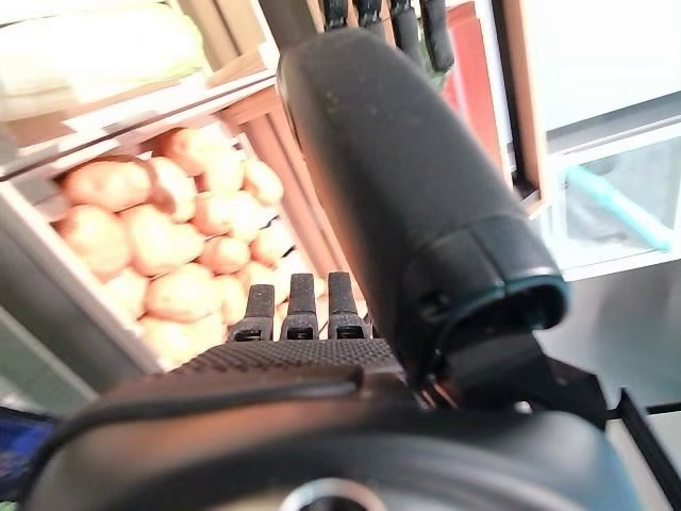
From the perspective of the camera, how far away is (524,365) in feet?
0.182

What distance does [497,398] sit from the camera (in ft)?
0.181

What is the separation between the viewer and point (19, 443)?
233 millimetres

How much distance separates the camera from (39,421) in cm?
24.3

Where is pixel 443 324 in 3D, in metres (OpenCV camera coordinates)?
(0.018, 0.012, 0.053)

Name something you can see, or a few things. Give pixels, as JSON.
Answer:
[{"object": "potatoes", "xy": [170, 256]}]

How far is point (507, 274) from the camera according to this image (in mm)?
52

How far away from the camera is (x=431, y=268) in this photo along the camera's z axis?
5.5 cm

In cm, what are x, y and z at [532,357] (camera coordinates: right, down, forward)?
(3.4, 1.8, 5.6)

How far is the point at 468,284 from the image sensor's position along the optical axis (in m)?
0.052

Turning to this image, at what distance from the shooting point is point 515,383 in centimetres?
5.5
